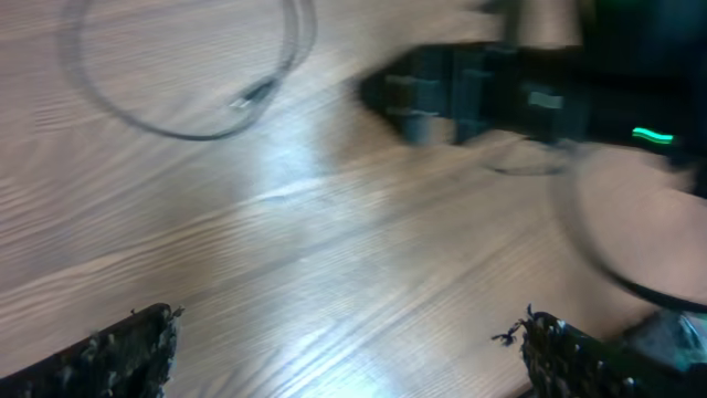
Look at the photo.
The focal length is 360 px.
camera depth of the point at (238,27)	377 millimetres.
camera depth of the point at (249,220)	382 millimetres.
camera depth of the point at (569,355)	76 millimetres.
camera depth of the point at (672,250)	557 millimetres.
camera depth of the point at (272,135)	388 millimetres.
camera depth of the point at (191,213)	367 millimetres.
